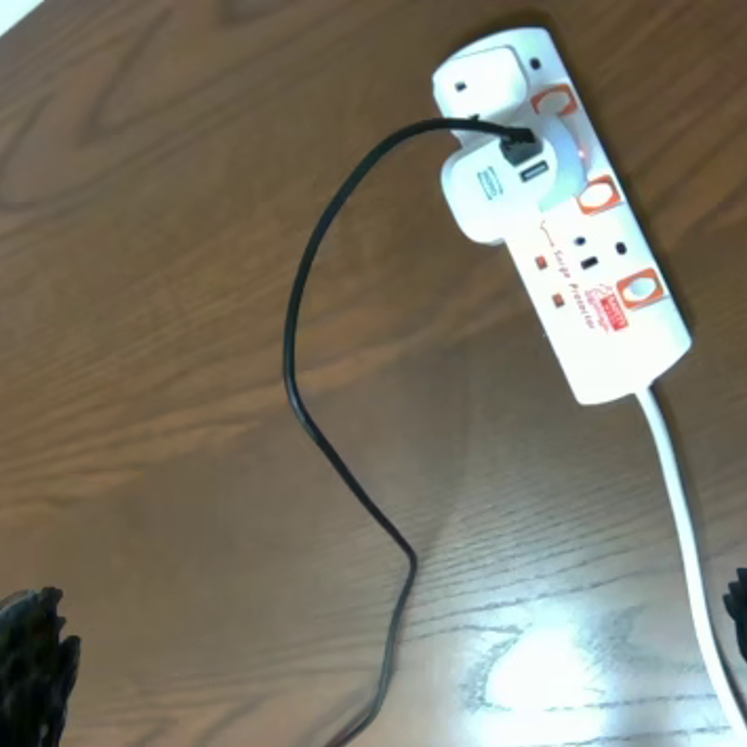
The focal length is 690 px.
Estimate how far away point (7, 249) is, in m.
0.529
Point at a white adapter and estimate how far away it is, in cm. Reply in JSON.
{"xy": [537, 198], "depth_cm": 33.6}
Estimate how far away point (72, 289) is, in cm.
51.0
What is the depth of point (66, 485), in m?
0.528
